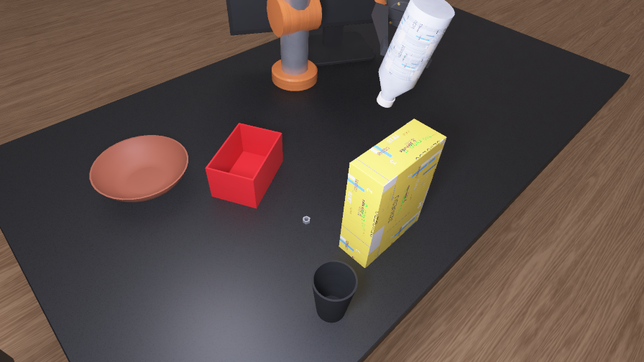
Operator: What's the depth of the cup at (x=333, y=286) in this frame? Reply in plain English.
Robot: The range from the camera to the cup at (x=333, y=286) is 61.2 cm.
Operator: Which one is farther, camera-wise: the box at (x=388, y=189) or the bin at (x=245, y=163)? Reply in plain English.
Robot: Between the box at (x=388, y=189) and the bin at (x=245, y=163), the one lying at greater depth is the bin.
Operator: What's the z-distance of the bottle at (x=412, y=47) from the camera? Reply in plain English.
Robot: In camera coordinates, the bottle at (x=412, y=47) has a depth of 58.3 cm.
Operator: Say which is nearer to the lens: point (x=150, y=344) or point (x=532, y=328). Reply in plain English.
Robot: In the comparison between point (x=150, y=344) and point (x=532, y=328), the closer to the camera is point (x=150, y=344).
Operator: Depth-wise, which is further back, point (x=336, y=318) or point (x=287, y=33)? Reply in plain English.
Robot: For point (x=336, y=318) versus point (x=287, y=33), the deeper object is point (x=287, y=33).
